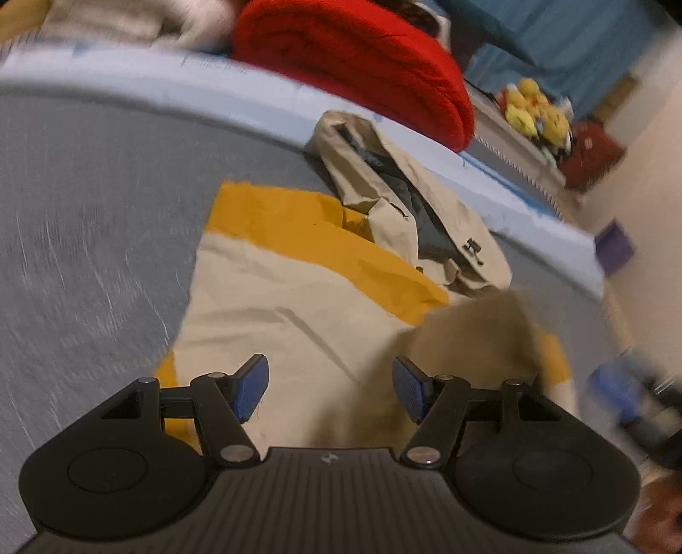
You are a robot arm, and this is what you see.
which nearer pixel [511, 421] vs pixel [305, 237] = pixel [511, 421]
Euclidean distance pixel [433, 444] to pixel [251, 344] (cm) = 20
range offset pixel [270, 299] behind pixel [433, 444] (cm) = 20
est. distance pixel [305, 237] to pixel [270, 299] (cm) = 8
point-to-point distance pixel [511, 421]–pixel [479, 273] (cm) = 40
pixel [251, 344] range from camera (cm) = 24
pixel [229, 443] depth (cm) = 6
